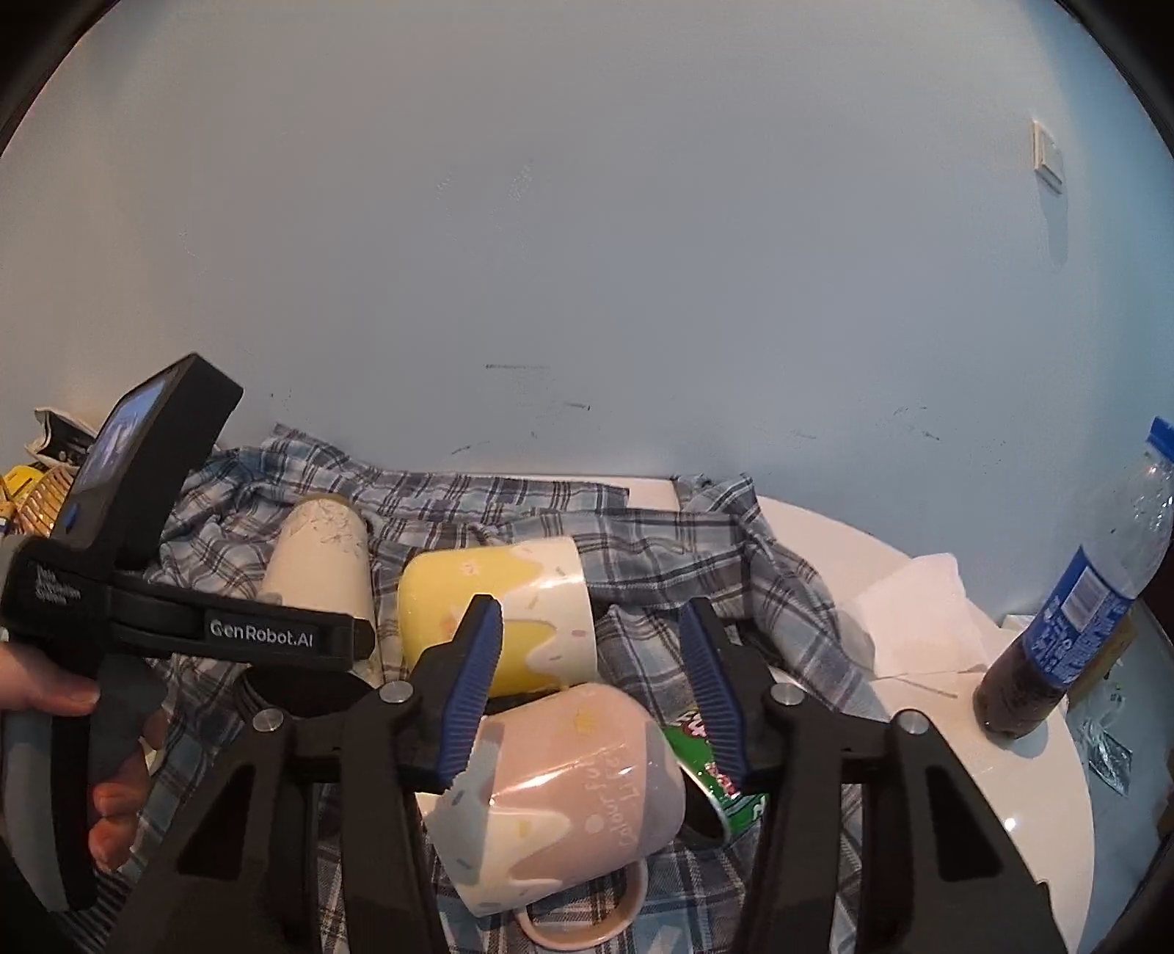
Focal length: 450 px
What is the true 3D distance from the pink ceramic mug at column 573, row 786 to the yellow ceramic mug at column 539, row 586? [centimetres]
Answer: 9.8 cm
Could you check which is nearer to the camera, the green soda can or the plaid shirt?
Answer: the green soda can
